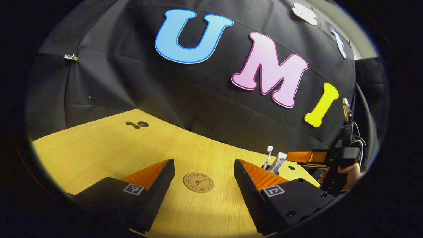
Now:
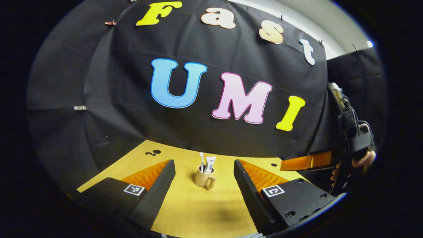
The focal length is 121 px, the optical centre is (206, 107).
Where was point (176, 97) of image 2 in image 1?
[186, 49]
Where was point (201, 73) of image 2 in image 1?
[224, 27]
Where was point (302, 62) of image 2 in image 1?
[336, 51]
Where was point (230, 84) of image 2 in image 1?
[261, 46]
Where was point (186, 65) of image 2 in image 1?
[207, 16]
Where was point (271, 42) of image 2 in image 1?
[305, 21]
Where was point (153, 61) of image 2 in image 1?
[168, 11]
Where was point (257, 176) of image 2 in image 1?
on the gripper
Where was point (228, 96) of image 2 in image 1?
[257, 60]
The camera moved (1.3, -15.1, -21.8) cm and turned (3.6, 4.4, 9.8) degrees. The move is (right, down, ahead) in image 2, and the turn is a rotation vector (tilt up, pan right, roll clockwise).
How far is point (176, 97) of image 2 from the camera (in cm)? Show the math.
Match in image 1: (186, 49)
Lens distortion: too large to triangulate
Estimated depth ≈ 67.5 cm
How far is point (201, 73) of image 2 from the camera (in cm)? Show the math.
Match in image 1: (224, 27)
Lens distortion: too large to triangulate
Estimated depth ≈ 65.9 cm
